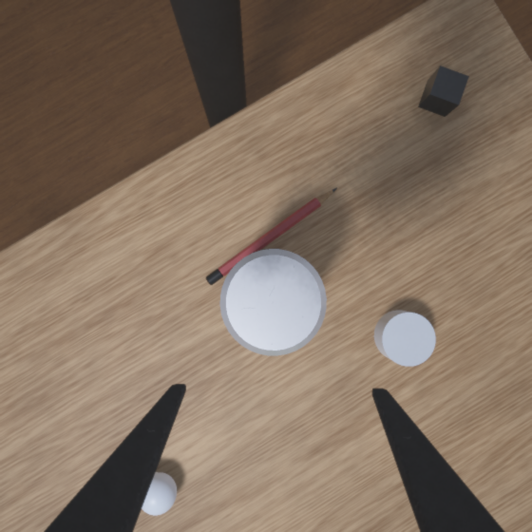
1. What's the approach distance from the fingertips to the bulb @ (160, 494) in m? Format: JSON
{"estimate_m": 0.130}
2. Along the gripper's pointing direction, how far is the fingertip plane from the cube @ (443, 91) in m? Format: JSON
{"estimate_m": 0.250}
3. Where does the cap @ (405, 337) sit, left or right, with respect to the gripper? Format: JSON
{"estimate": "right"}
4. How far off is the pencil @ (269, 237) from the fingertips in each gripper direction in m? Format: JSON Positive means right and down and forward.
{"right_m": -0.010, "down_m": -0.010, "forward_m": 0.221}
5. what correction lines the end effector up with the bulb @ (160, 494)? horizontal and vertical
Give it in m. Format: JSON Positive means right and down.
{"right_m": -0.096, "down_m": 0.185}
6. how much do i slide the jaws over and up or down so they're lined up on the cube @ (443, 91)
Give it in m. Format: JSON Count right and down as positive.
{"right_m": 0.138, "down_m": -0.132}
